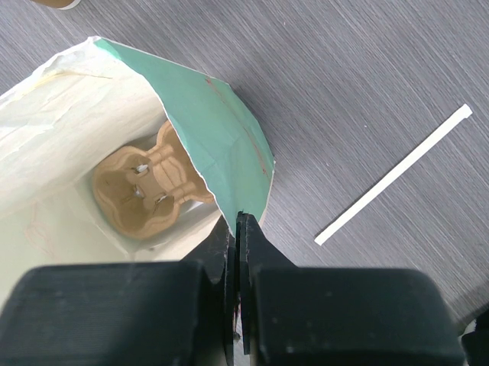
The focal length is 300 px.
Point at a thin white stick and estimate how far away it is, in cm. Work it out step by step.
Pixel: (464, 110)
Opposite edges: (315, 242), (469, 107)
Apparent span = sqrt((469 - 315)^2 + (242 - 107)^2) = 205 px
True span ≈ 24.3 cm
Depth = focal length * true span / apparent span = 300 * 24.3 / 205 = 35.6 cm
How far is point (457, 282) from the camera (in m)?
0.389
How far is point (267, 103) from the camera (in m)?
0.366
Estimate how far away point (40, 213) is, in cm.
25.1
